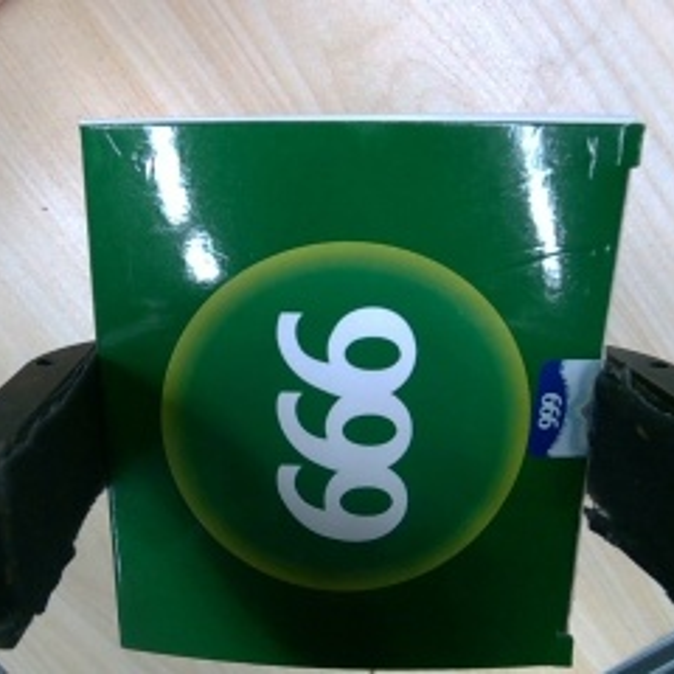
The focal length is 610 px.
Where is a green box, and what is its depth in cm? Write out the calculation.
Location: (355, 265)
Edge pixels: (105, 393), (588, 393)
Size in the image = 588 - 105 = 483 px
True size ≈ 6.8 cm
Distance = focal length · true size / size in the image = 610 · 6.8 / 483 = 8.6 cm
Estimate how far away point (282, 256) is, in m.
0.082
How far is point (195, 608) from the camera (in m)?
0.096
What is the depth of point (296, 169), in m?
0.079
